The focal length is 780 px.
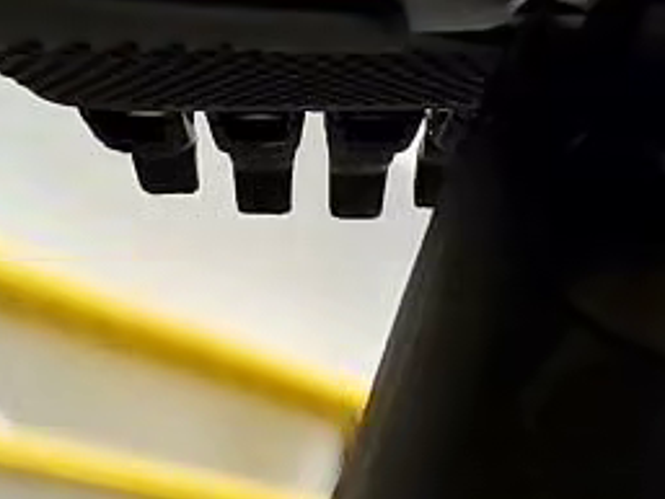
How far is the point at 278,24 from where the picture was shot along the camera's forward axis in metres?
0.080

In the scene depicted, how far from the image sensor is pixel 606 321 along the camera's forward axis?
84mm

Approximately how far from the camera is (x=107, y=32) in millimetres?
84

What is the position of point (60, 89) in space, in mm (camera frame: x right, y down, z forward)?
(-35, -21, 101)

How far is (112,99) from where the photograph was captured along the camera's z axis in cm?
11.0

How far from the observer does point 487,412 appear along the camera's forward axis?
9.4 cm

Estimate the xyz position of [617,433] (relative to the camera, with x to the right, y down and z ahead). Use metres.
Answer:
(0.032, 0.021, 0.089)

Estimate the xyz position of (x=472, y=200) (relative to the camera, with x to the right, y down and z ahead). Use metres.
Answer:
(0.017, -0.006, 0.093)

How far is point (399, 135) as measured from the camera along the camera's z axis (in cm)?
12.8

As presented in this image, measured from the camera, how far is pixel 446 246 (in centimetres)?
9.8

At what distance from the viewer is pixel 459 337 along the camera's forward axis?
0.096 meters

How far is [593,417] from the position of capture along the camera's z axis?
0.089 metres
